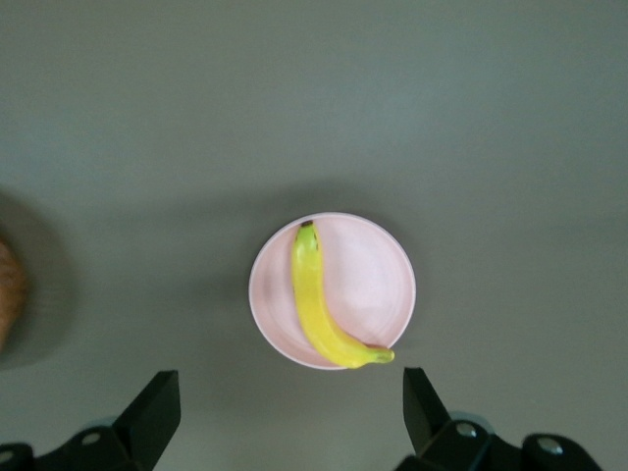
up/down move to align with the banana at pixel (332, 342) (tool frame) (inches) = down: 4.0
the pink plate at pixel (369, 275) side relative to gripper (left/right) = right
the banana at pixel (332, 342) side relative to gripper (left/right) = right
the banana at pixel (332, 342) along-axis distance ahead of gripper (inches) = 11.1
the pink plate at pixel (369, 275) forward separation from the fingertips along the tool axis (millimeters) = 295
